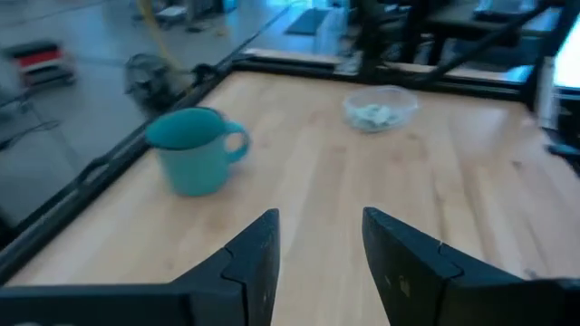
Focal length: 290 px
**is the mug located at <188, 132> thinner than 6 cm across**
no

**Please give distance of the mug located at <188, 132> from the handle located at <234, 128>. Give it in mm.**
It comes to 77 mm.

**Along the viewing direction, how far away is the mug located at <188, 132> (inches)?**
Estimated at 18 in.

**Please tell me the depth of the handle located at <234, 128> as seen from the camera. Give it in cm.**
Maybe 45 cm.

